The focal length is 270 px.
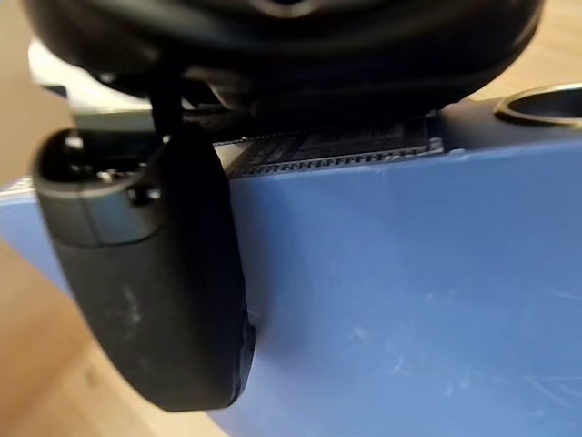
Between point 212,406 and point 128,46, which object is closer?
point 128,46

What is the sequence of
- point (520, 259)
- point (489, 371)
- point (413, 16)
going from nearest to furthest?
1. point (413, 16)
2. point (520, 259)
3. point (489, 371)

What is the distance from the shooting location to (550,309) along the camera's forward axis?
69 millimetres

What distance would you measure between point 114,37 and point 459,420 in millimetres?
150

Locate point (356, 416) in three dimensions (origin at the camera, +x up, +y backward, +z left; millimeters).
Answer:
(-86, -122, -27)

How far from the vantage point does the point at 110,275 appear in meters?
0.051

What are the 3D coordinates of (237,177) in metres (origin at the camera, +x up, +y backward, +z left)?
(0.010, -0.065, 0.014)

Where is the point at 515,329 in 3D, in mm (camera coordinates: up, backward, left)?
(-29, -74, -60)

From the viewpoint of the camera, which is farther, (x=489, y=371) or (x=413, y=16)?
(x=489, y=371)

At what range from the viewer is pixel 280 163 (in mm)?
71

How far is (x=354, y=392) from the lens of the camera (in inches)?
4.34

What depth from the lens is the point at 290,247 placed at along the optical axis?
7.6cm

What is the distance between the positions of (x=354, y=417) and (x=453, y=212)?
10.9cm

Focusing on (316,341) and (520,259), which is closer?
(520,259)

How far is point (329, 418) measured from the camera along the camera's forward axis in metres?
0.129

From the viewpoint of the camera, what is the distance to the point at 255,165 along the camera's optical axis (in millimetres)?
73

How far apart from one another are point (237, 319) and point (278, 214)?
1.13 inches

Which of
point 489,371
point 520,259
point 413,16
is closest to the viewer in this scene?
point 413,16

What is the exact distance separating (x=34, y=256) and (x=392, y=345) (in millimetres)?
152

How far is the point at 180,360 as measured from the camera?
62 millimetres

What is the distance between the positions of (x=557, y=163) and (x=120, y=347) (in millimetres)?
96

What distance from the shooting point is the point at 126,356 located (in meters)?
0.061
